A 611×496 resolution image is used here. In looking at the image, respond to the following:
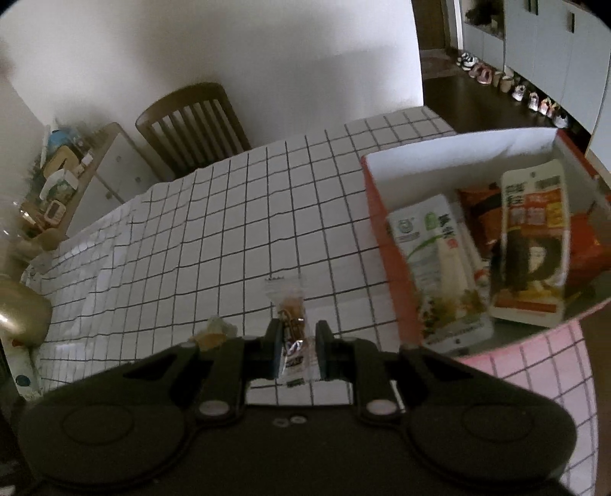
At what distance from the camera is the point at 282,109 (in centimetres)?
105.8

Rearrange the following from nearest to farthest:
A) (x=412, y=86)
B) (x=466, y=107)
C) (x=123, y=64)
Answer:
(x=123, y=64), (x=412, y=86), (x=466, y=107)

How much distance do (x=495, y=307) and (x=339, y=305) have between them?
6.71 inches

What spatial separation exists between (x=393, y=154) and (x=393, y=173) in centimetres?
2.5

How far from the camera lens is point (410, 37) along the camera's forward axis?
2.605ft

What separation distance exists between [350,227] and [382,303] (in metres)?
0.113

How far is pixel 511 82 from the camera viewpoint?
4.547ft

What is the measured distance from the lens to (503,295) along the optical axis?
0.223 m

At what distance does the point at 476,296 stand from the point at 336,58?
1037 millimetres

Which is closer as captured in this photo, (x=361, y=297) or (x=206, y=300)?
(x=361, y=297)

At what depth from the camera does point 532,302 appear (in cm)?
19.2

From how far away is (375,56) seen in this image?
2.870 ft

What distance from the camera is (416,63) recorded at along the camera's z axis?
2.929ft

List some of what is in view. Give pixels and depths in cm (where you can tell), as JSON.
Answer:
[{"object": "box", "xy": [376, 198], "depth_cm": 25.7}, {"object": "checked cloth", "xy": [228, 228], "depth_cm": 42.8}, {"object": "thin clear sachet", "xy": [291, 327]}]

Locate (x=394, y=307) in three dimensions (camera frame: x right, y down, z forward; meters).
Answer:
(0.101, 0.050, 0.288)

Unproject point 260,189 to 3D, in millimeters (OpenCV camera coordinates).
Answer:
(-63, -116, 452)

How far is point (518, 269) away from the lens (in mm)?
215

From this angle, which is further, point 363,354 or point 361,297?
point 361,297
